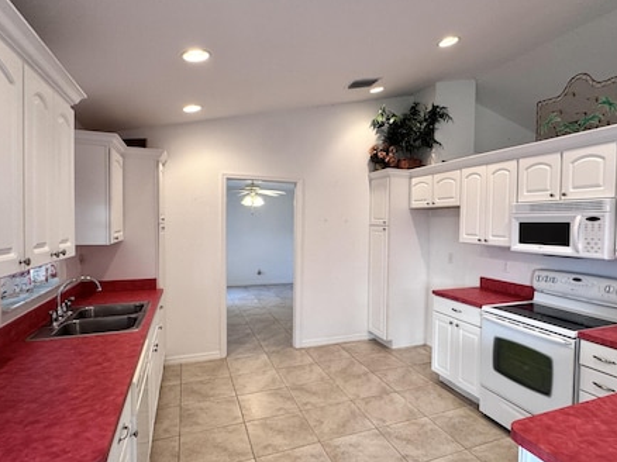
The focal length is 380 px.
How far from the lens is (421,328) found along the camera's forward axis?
4.54 metres

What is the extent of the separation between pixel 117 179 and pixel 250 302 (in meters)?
4.67

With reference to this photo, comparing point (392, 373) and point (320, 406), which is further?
point (392, 373)

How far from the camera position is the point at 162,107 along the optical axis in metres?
3.38

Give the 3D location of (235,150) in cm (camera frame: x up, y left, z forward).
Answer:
(88, 77, 431)

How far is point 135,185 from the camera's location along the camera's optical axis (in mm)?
3523

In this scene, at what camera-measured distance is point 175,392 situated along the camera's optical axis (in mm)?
3497

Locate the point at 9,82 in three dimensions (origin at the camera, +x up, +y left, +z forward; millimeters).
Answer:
(469, 940, 1322)

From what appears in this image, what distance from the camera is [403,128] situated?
430cm

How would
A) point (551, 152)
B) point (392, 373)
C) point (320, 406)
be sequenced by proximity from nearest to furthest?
1. point (551, 152)
2. point (320, 406)
3. point (392, 373)

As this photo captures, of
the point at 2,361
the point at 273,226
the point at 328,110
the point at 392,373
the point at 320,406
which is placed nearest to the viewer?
the point at 2,361

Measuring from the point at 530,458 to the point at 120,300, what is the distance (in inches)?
113

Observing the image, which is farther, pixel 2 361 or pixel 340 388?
pixel 340 388

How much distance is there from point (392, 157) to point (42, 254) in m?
3.55

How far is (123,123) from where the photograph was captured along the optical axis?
3.79 metres

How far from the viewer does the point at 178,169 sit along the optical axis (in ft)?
13.6

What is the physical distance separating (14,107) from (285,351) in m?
3.71

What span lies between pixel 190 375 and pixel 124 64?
284 cm

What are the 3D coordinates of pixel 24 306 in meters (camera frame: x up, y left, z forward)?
(-0.42, 1.55, 2.27)

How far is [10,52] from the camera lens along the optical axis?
1.32m

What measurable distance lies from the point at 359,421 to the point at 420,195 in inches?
94.6

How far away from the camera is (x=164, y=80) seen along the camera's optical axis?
2.69 meters
